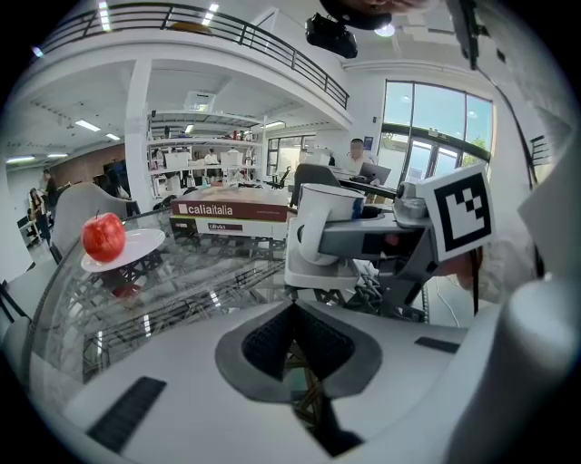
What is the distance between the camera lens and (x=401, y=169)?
3.327m

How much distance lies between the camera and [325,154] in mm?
4382

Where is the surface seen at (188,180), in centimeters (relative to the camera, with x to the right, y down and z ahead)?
(-186.0, -93.5, 209.6)

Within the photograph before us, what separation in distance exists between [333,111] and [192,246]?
4.605 meters

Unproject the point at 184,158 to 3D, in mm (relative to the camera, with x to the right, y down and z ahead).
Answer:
(-1550, -1087, 1587)

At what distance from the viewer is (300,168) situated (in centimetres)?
108.5

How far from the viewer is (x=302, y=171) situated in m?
1.094

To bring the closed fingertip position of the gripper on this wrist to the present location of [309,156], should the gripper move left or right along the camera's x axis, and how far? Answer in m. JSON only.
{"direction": "right", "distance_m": 0.185}

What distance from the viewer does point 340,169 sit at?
44.54 inches

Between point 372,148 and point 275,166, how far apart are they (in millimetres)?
4740

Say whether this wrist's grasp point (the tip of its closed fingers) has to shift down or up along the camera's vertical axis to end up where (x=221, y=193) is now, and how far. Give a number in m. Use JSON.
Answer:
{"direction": "up", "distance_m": 0.141}

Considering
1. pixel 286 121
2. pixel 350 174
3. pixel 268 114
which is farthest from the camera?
pixel 286 121

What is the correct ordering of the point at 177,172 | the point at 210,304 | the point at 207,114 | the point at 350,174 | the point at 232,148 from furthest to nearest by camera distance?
the point at 232,148, the point at 177,172, the point at 207,114, the point at 350,174, the point at 210,304

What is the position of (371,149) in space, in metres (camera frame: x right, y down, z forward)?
(2.559, -2.602, 3.558)

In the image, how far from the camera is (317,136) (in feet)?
15.159

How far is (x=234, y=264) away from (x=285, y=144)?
731.0cm

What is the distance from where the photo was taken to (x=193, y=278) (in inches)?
6.38

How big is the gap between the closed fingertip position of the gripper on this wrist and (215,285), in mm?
119

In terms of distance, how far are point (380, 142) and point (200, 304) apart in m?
5.337

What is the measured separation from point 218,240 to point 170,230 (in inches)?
5.31

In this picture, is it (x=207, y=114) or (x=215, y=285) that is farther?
(x=207, y=114)

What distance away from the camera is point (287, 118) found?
13.483 ft

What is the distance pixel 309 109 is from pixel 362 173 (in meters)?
2.984

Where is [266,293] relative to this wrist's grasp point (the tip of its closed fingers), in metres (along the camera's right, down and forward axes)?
(-0.037, 0.024, 0.052)

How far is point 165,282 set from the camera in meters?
0.140

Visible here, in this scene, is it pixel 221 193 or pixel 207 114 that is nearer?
pixel 221 193

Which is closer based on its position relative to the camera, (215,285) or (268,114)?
(215,285)
